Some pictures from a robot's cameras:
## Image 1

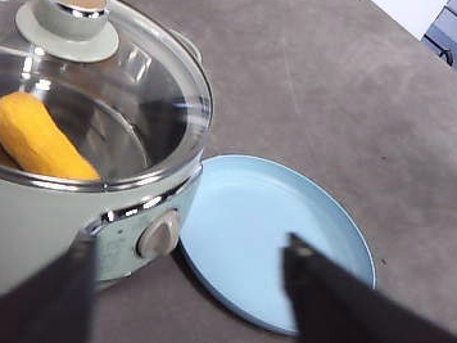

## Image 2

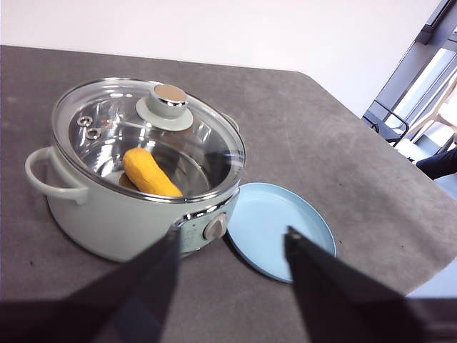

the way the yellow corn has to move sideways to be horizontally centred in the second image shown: right.
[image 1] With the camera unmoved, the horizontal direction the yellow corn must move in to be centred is right.
